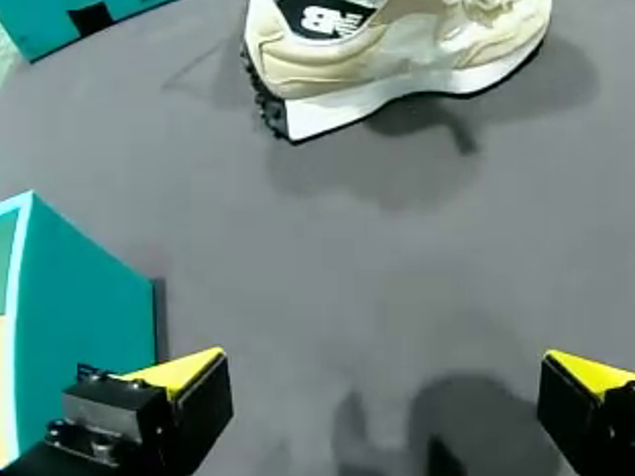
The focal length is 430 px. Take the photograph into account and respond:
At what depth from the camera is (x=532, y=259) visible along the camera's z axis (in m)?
0.270

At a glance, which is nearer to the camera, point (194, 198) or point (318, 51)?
point (318, 51)

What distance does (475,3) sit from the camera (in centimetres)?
28.0

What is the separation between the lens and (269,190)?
33.7cm

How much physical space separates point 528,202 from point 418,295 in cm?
10.9

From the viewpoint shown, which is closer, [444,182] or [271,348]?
[271,348]

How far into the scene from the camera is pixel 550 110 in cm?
31.6

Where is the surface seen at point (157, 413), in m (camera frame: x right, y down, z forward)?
(-0.031, 0.032, 0.072)

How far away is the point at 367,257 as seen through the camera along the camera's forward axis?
0.976 feet

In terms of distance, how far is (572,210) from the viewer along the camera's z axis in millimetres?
277

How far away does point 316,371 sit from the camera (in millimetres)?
273

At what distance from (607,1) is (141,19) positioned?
23.55 inches

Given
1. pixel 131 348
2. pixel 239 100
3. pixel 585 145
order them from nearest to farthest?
pixel 131 348 → pixel 585 145 → pixel 239 100

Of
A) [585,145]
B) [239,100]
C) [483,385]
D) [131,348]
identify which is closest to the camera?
[483,385]

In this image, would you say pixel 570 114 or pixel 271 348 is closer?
pixel 271 348

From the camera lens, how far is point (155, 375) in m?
0.087

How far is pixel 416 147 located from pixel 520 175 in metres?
0.085

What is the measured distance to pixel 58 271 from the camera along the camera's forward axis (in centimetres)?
21.3

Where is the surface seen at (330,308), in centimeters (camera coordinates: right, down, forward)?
(0.8, 4.7, 28.8)

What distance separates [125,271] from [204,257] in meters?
0.064

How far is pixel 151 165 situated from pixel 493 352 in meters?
0.323

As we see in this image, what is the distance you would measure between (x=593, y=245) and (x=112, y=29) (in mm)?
623

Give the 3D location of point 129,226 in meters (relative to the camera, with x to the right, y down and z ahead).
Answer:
(-0.166, -0.007, 0.352)
